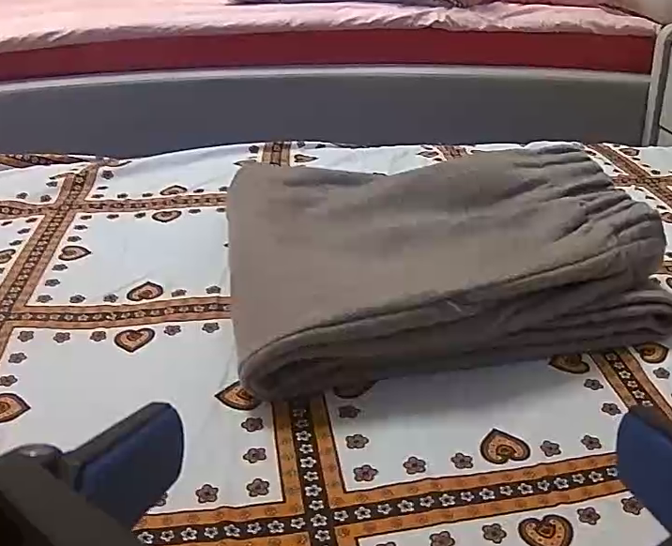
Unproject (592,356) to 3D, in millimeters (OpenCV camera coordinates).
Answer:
(164, 55, 427)

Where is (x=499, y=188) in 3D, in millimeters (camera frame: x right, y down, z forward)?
(125, -65, 522)

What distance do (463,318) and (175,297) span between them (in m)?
0.21

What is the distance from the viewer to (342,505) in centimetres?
31.8

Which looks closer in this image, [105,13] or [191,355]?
[191,355]

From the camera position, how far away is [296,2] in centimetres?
139.0

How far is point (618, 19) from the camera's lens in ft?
4.58

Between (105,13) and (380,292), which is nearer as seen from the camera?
(380,292)

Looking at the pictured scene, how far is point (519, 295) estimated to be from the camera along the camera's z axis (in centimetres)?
40.5

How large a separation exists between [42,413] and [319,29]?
3.466ft

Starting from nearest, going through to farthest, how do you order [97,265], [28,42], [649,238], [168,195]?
[649,238], [97,265], [168,195], [28,42]

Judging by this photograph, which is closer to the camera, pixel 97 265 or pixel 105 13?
pixel 97 265

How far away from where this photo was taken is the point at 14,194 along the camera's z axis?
64.0 cm

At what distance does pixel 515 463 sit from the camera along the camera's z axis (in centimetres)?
34.0

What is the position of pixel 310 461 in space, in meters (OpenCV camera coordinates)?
(-0.014, 0.095, 0.344)

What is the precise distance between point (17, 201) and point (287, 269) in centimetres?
34.9

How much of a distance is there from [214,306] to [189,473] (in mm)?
159

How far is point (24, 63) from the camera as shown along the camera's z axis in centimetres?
119.7

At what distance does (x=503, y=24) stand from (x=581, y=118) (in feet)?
0.84

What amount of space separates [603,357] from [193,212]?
1.219 feet

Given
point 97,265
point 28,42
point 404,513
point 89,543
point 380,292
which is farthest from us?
point 28,42

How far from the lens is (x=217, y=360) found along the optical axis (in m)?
0.42

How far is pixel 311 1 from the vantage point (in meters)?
1.40
